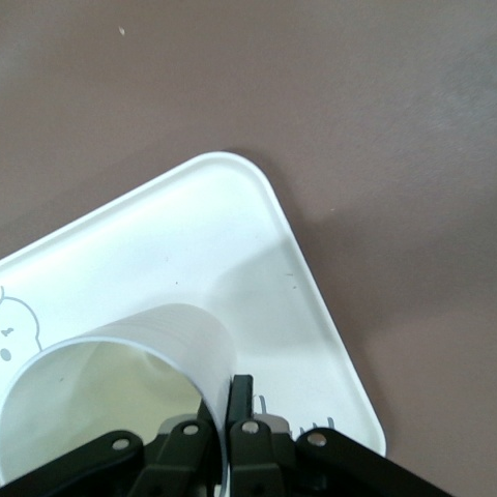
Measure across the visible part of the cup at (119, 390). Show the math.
Actual size ~ 7.5 cm
Endpoints: (3, 402), (229, 380)
Apparent size = sqrt((229 - 3)**2 + (402 - 380)**2) = 227 px
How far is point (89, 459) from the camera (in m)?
0.102
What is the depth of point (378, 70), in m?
0.218
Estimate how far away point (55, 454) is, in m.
0.146
